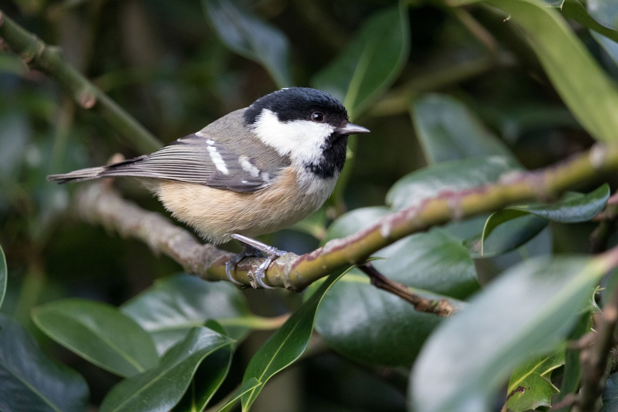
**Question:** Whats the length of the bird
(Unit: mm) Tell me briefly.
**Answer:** Roughly 112 millimetres.

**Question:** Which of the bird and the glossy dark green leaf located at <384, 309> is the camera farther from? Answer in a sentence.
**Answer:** The more distant is the bird.

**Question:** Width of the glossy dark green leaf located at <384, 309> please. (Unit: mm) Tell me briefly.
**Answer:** Around 42 millimetres across.

